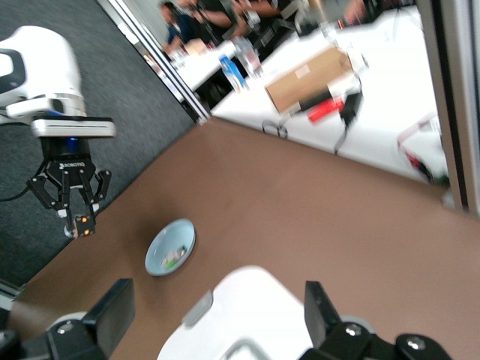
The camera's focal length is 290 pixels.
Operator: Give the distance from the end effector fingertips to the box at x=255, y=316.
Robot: 279 millimetres.
